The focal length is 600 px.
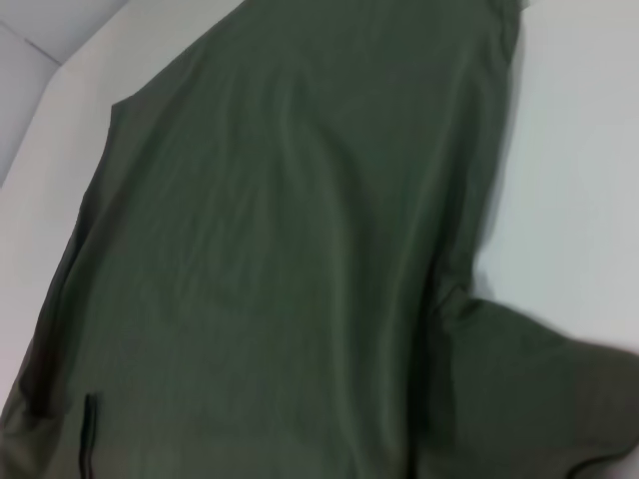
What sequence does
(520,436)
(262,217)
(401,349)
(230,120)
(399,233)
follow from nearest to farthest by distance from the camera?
1. (520,436)
2. (401,349)
3. (399,233)
4. (262,217)
5. (230,120)

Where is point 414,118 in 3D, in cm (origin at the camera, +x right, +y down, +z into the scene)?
(5.4, -7.4, 36.2)

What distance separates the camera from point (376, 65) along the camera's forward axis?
16.56 inches

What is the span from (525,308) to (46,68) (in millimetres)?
1155

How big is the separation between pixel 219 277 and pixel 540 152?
232 mm

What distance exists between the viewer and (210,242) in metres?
0.46

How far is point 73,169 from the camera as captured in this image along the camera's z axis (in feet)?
2.60

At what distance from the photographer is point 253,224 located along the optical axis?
428 mm

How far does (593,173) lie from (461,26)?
0.15 meters

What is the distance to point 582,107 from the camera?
0.29 metres

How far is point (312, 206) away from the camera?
0.39 meters

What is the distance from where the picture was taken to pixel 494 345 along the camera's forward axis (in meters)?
0.25

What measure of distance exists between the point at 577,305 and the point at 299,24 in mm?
389

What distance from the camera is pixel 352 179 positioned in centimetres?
37.2

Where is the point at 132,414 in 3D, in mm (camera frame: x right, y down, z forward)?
(-131, 117, 413)

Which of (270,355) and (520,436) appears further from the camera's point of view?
(270,355)

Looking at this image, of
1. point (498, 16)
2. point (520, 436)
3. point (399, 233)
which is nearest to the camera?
point (520, 436)

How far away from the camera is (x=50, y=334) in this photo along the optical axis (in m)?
0.54

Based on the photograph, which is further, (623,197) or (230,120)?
(230,120)

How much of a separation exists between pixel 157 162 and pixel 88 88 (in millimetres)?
417

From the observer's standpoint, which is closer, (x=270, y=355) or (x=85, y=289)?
(x=270, y=355)

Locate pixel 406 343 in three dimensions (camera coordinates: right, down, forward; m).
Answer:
(0.038, 0.047, 0.281)

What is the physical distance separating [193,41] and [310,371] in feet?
1.71
